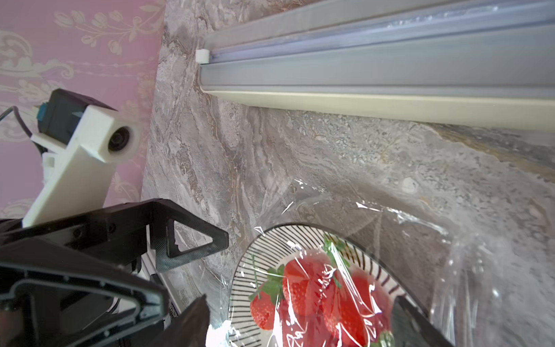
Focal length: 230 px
The depth of the plastic wrap @ (443, 262) is 134 millimeters.
The straight-line distance between the surface at (253, 126) and the plastic wrap @ (443, 262) is 220 millimeters.
When the surface at (351, 14) and the surface at (253, 126) are compared by distance to the camera, the closer is the surface at (351, 14).
Measured in 3D, the distance from the surface at (223, 121) to the surface at (111, 146) is 159 millimeters.
